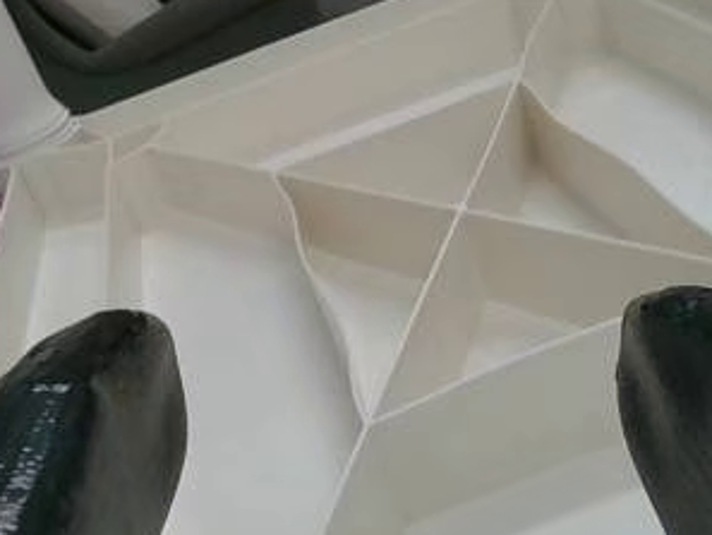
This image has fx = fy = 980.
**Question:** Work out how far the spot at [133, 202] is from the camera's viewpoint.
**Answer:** 0.429 m

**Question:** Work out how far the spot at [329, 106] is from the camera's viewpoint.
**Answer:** 0.447 m

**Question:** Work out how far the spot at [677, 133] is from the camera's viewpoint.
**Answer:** 0.357 m

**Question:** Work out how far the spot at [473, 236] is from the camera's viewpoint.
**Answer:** 0.280 m

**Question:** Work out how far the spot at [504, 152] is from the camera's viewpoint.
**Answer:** 0.328 m

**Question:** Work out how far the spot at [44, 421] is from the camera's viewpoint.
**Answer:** 0.071 m

